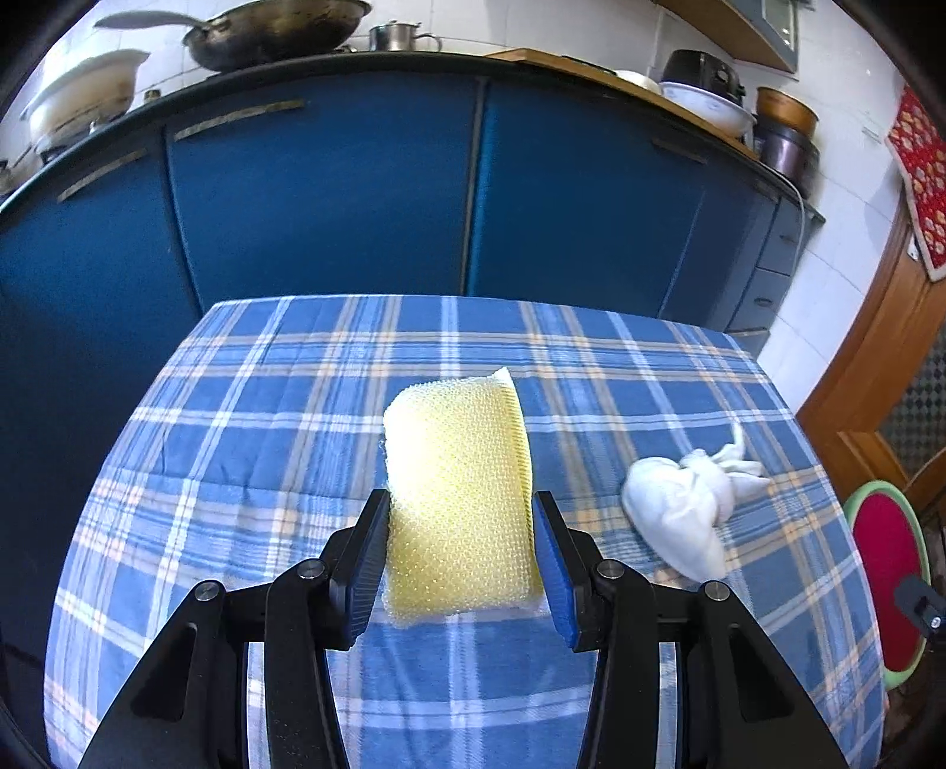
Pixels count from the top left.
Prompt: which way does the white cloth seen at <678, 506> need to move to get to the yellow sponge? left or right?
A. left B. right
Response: A. left

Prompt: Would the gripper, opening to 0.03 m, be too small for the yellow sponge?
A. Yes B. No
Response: A. Yes

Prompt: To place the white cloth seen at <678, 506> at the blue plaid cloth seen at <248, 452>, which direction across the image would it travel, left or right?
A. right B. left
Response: B. left

